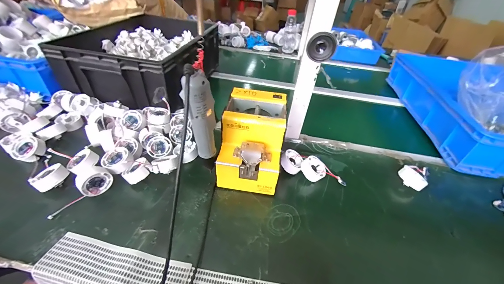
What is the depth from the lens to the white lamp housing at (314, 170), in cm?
50.4
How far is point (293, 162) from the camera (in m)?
0.502
